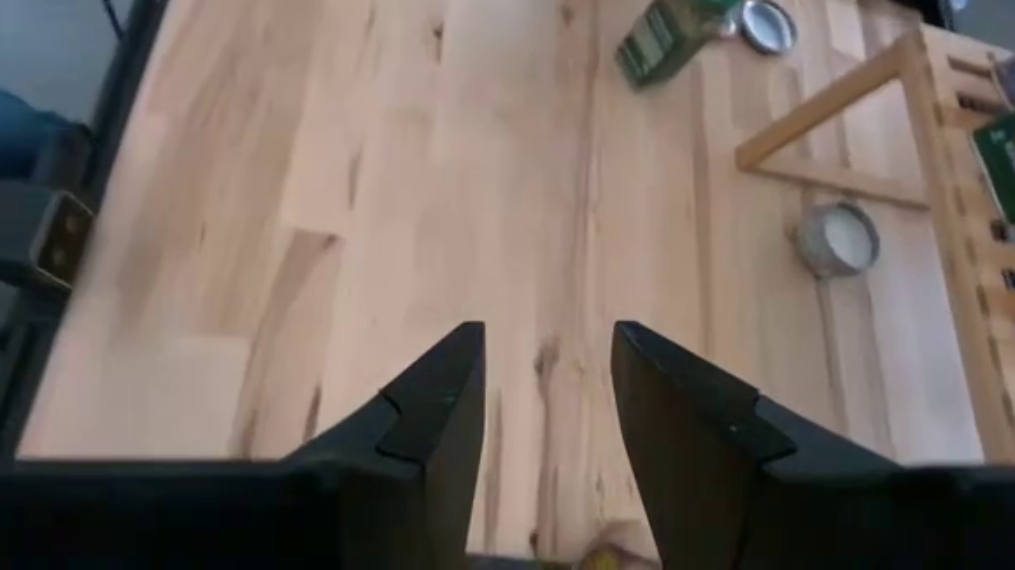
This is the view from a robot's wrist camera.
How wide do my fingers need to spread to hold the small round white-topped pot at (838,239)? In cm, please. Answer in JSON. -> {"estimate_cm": 6.7}
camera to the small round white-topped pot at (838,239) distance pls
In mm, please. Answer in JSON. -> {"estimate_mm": 454}
